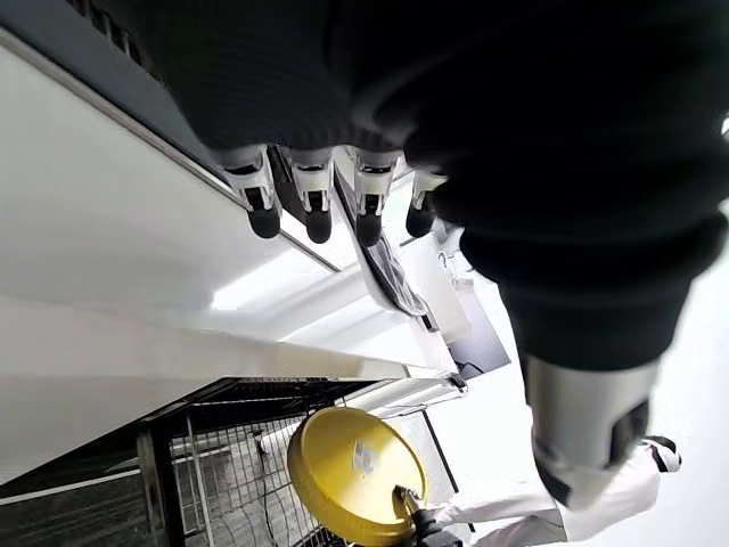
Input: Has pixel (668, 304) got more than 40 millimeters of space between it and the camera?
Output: Yes
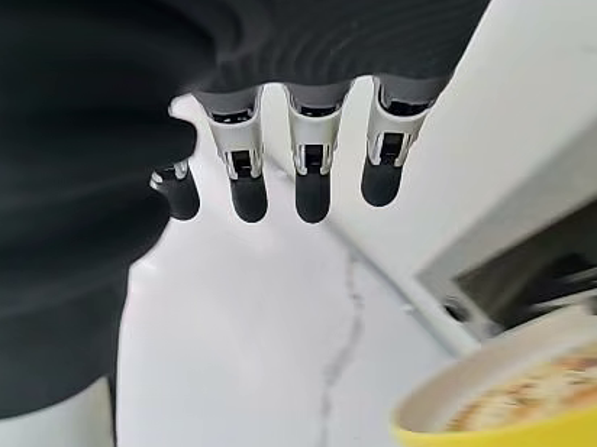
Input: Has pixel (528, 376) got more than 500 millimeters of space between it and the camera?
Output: No
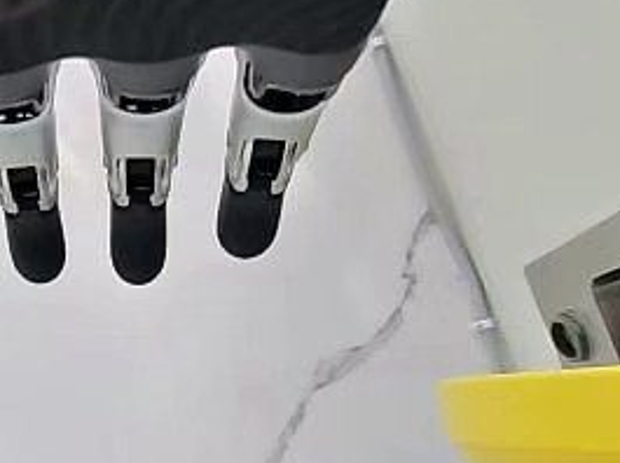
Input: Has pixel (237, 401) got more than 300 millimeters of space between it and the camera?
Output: Yes
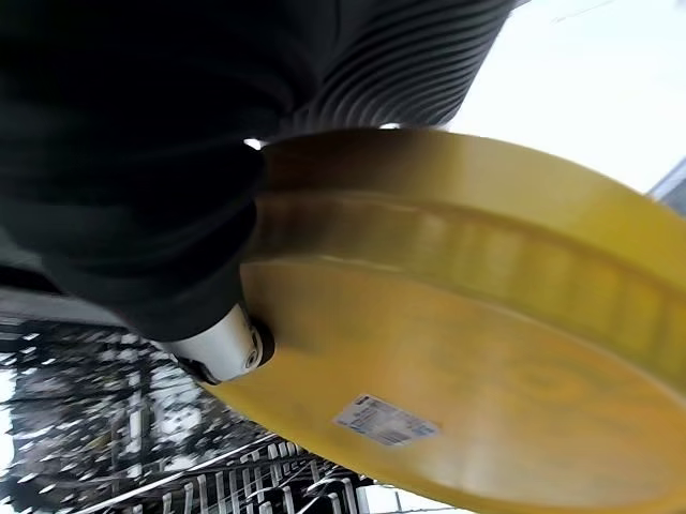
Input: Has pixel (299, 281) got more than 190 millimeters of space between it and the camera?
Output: No
